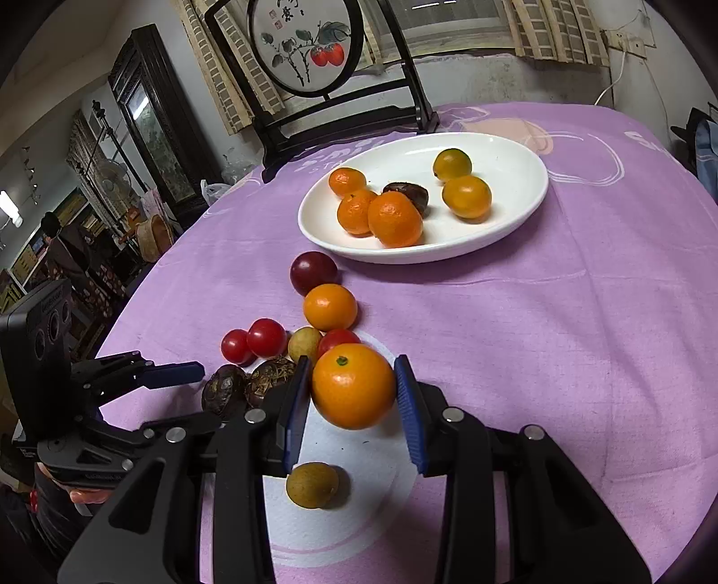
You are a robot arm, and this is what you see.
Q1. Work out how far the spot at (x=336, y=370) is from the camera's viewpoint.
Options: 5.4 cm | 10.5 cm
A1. 10.5 cm

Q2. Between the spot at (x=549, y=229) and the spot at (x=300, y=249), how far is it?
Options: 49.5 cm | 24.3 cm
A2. 24.3 cm

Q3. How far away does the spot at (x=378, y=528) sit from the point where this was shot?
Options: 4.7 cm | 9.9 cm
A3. 9.9 cm

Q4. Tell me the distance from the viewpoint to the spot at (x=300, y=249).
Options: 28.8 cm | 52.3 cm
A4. 28.8 cm

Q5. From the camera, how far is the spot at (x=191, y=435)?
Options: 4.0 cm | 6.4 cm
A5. 6.4 cm

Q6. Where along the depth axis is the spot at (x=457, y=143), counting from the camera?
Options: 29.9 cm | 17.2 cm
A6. 29.9 cm

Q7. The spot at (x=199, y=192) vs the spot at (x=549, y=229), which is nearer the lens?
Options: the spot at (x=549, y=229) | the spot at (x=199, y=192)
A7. the spot at (x=549, y=229)

